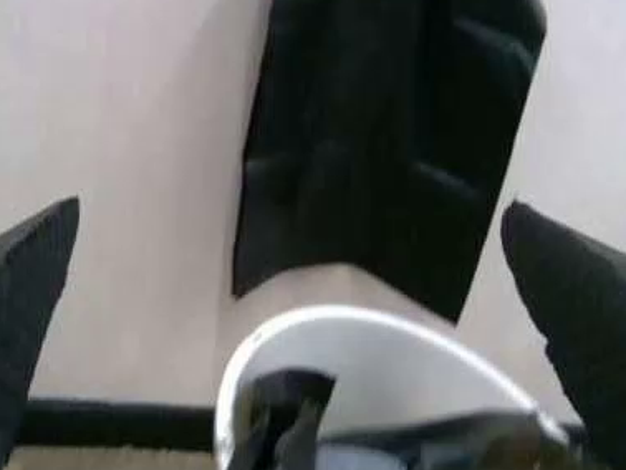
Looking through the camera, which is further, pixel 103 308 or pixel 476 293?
pixel 476 293

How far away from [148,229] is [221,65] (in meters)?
0.15

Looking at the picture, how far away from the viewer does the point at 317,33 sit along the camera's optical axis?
0.49 metres

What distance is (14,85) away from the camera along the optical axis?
18.49 inches

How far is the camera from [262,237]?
537 mm

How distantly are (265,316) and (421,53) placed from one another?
0.908 ft

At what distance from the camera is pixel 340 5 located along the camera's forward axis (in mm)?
496

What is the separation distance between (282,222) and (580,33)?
0.37 meters

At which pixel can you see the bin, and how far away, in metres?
(381,348), 0.472 metres

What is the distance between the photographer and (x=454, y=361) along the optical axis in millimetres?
464

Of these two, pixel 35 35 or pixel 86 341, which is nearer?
pixel 35 35

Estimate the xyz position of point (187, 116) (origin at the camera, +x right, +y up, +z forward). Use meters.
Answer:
(-0.126, 0.089, 0.529)

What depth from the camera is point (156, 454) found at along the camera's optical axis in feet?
2.11

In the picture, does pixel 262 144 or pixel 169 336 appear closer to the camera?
pixel 262 144

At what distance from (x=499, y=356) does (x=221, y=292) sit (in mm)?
385

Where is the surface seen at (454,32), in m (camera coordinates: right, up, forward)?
(0.133, 0.145, 0.530)

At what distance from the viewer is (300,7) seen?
1.531 feet

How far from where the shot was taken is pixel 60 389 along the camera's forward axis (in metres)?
0.59
